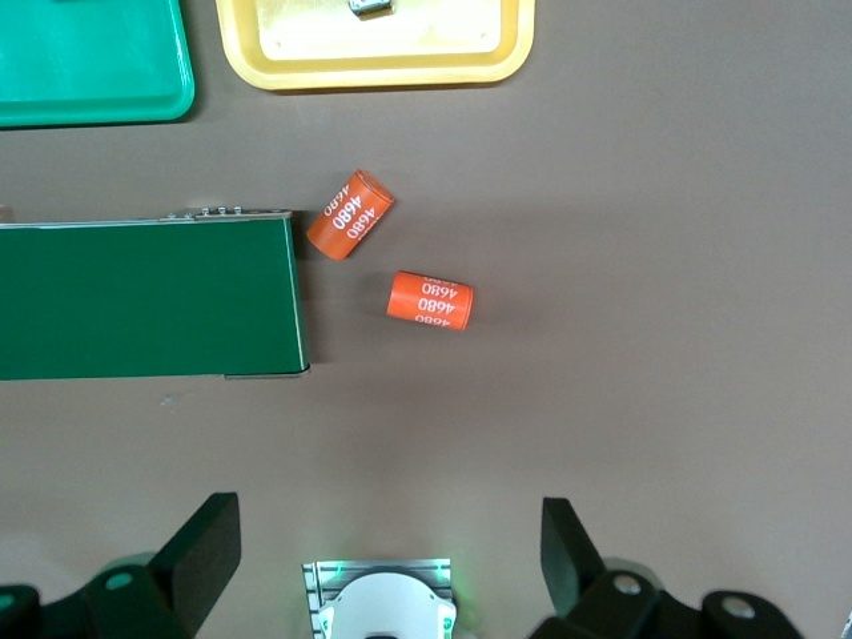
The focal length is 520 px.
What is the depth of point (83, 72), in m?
0.465
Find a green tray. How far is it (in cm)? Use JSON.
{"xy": [81, 60], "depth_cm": 46.2}
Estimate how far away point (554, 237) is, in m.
0.526
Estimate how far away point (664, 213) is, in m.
0.518
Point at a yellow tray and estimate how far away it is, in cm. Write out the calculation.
Pixel: (282, 43)
Edge pixels: (224, 44), (530, 44)
Span in pixels = 530 − 224 = 306 px
Real span ≈ 26.3 cm
Distance = focal length × real span ÷ span in pixels = 520 × 26.3 ÷ 306 = 44.7 cm
